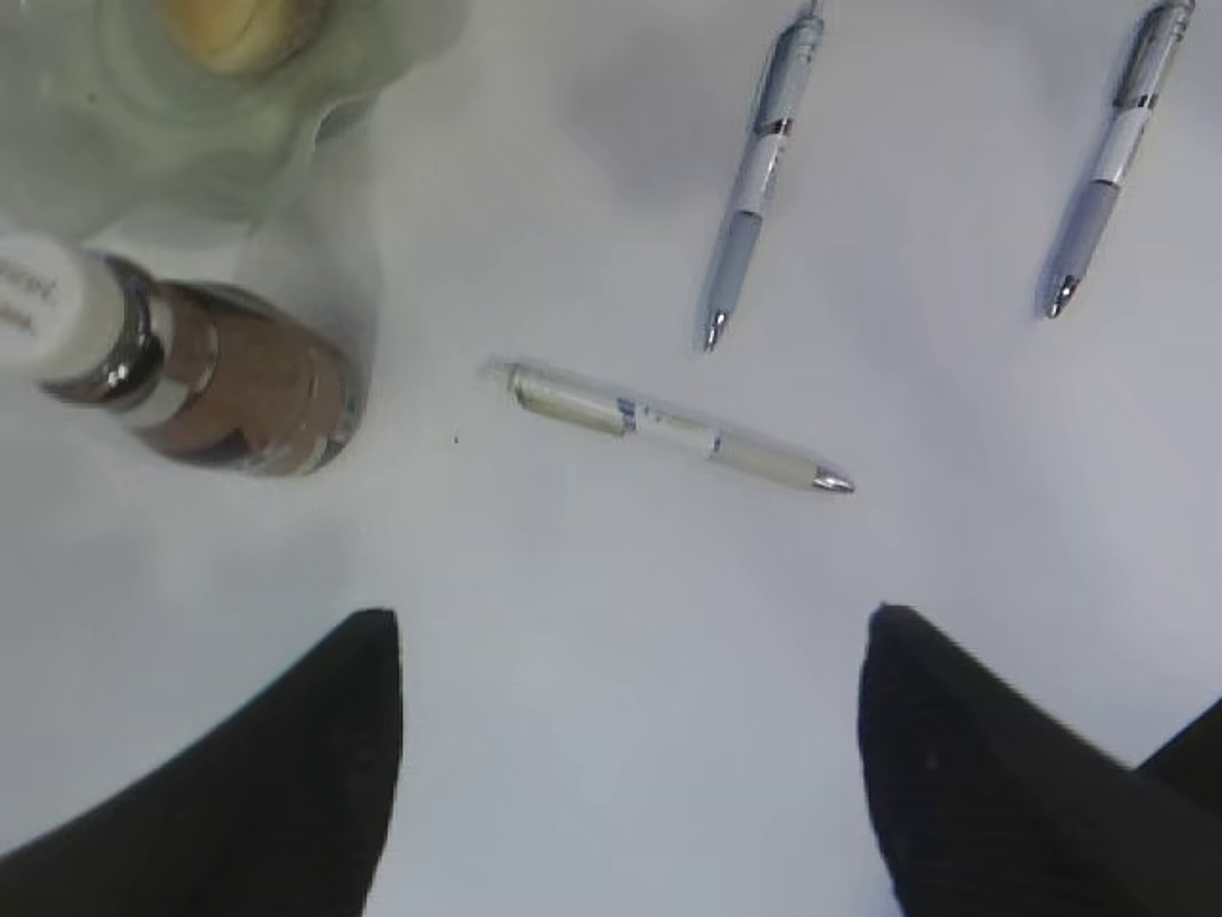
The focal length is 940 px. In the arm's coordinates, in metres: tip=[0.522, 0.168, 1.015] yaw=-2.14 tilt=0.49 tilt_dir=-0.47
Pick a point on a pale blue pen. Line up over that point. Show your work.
Pale blue pen: pixel (787, 77)
Spot straight below the gripper: (651, 584)
Error right in the picture: about 0.053 m
Error up in the picture: about 0.200 m
Picture right, in the arm's axes = (cos(yaw), sin(yaw)) = (cos(-2.14), sin(-2.14)) = (-0.539, -0.842)
Picture up, in the arm's axes = (-sin(yaw), cos(yaw)) = (0.842, -0.539)
Move = error right * picture right + error up * picture up = 0.053 * (-0.539, -0.842) + 0.200 * (0.842, -0.539) = (0.140, -0.152) m
New position = tip + move = (0.522, 0.168) + (0.140, -0.152) = (0.662, 0.016) m
Distance to move = sqrt(0.140^2 + (-0.152)^2) = 0.207 m
Lined up before moving (within 0.02 m)? 0.207 >= 0.02, so no
